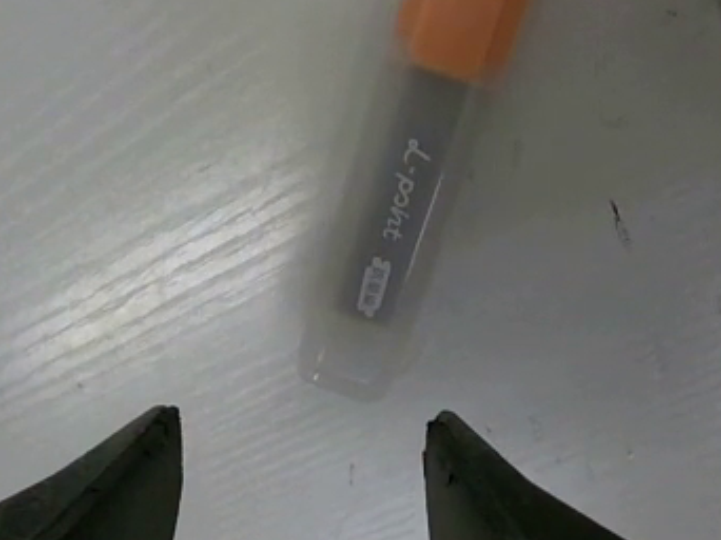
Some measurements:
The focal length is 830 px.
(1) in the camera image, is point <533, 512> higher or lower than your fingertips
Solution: Point <533, 512> is lower in the camera image.
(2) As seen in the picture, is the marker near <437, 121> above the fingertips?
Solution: Yes.
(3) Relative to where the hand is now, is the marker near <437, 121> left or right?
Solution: Pretty sure it's right.
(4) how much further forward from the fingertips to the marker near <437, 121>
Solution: The marker near <437, 121>: 5.7 centimeters.
